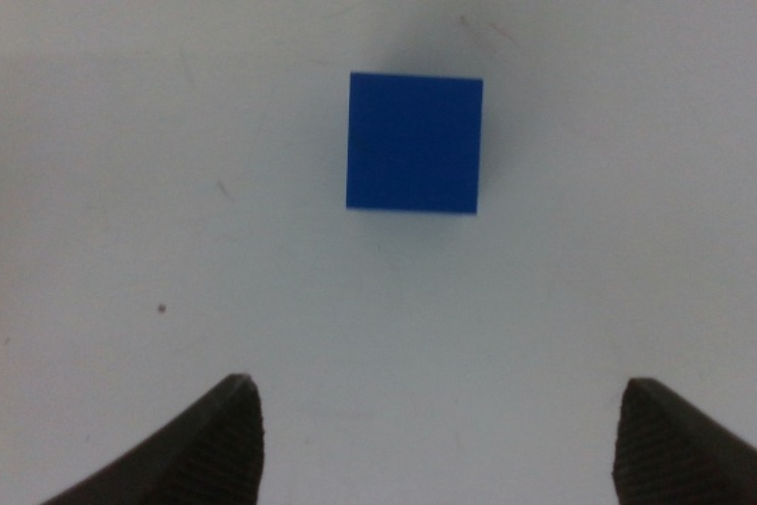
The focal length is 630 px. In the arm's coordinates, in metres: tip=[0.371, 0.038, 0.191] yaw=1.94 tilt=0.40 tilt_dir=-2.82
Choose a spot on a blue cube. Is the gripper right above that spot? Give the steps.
Blue cube: pixel (414, 133)
Going straight down, the gripper lands at: (412, 343)
Error right in the image ≈ -0.001 m
Error up in the image ≈ 0.082 m
Image right, in the arm's axes = (cos(yaw), sin(yaw)) = (cos(1.94), sin(1.94)) = (-0.361, 0.933)
Image up, in the arm's axes = (-sin(yaw), cos(yaw)) = (-0.933, -0.361)
Move = error right × image right + error up × image up = -0.001 × (-0.361, 0.933) + 0.082 × (-0.933, -0.361) = (-0.076, -0.031) m
New position = tip + move = (0.371, 0.038) + (-0.076, -0.031) = (0.295, 0.007) m
Distance to move = √((-0.076)² + (-0.031)²) = 0.082 m
Lined up (within 0.02 m)? 0.082 ≥ 0.02, so no
